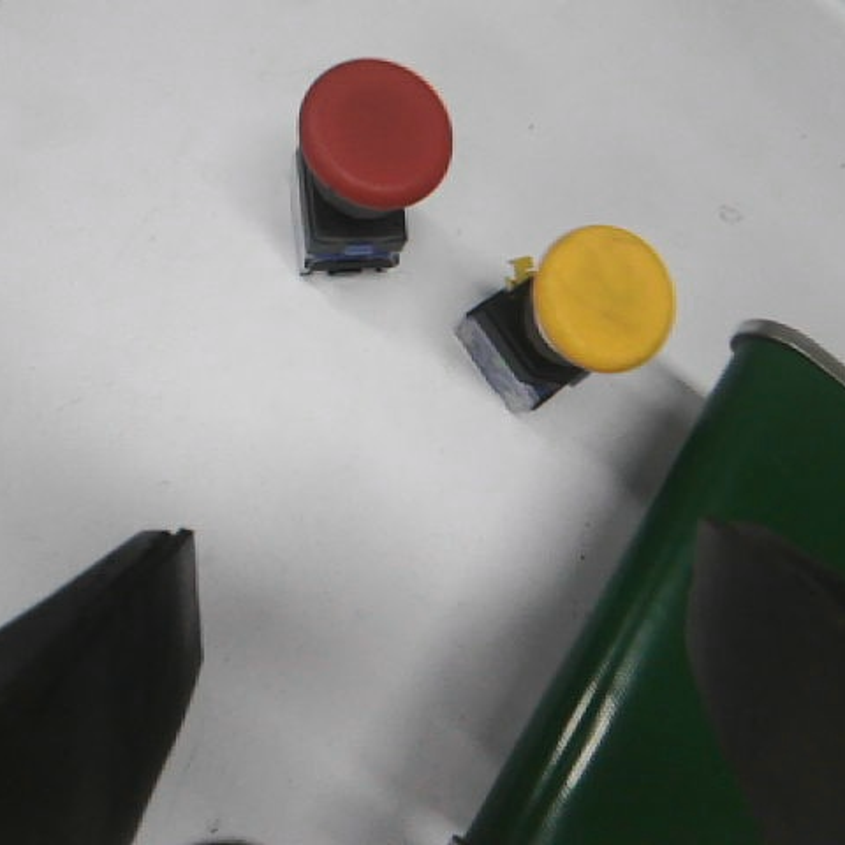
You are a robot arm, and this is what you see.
(1) Splitting the picture with one vertical line so the red button @ 375,127 and the yellow button @ 602,282 land on different sides, which side gets the yellow button @ 602,282: right or left?
Solution: right
(2) If the yellow button @ 602,282 were pushed directly away from the centre of the photo, which way would it move in the image, right or left?
Solution: right
(3) If this photo were flipped upside down, would the red button @ 375,127 appear above the yellow button @ 602,282?
Solution: no
